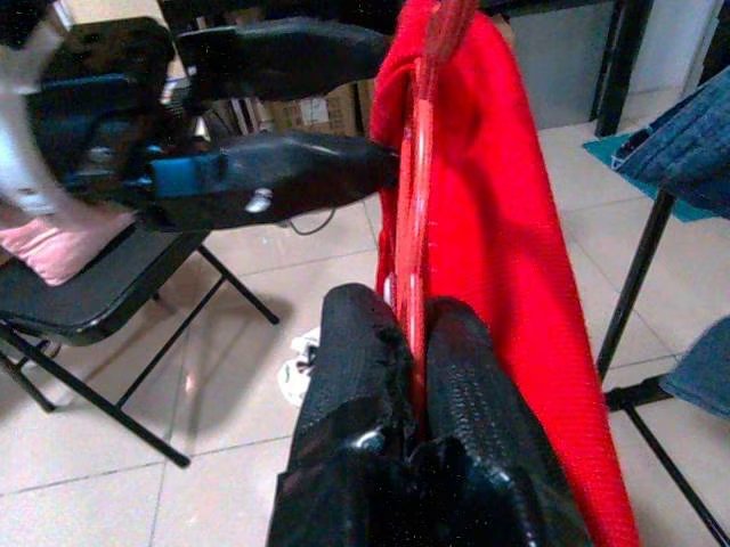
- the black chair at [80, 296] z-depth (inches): 32.4
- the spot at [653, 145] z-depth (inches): 16.5
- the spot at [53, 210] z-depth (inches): 5.6
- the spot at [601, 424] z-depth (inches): 3.7
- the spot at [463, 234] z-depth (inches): 5.1
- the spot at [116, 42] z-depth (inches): 5.9
